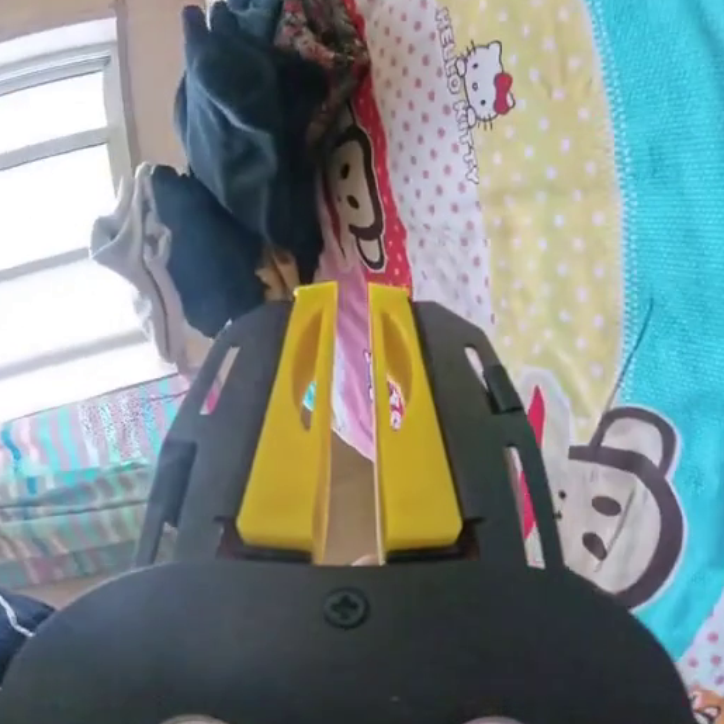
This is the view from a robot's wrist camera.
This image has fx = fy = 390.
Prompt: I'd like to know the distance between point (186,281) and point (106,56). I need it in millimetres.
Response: 1417 millimetres

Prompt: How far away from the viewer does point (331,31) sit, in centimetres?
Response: 29.6 centimetres

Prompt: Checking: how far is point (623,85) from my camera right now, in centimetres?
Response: 14.2 centimetres

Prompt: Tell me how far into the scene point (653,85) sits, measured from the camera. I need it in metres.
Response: 0.129 metres

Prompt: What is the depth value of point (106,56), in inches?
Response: 41.8 inches

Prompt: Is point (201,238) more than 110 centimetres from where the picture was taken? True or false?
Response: false

